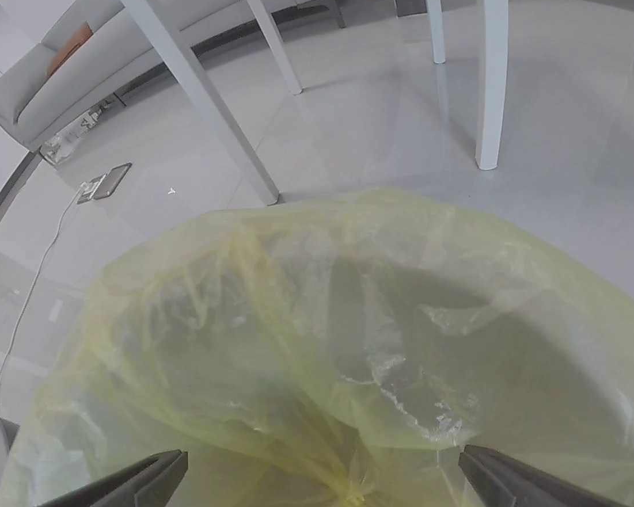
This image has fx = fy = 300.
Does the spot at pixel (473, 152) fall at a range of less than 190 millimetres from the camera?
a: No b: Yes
a: No
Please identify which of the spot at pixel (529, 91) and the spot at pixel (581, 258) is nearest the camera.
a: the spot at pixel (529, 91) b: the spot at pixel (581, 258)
b: the spot at pixel (581, 258)
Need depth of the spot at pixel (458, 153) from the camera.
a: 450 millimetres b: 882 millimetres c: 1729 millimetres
a: 450 millimetres
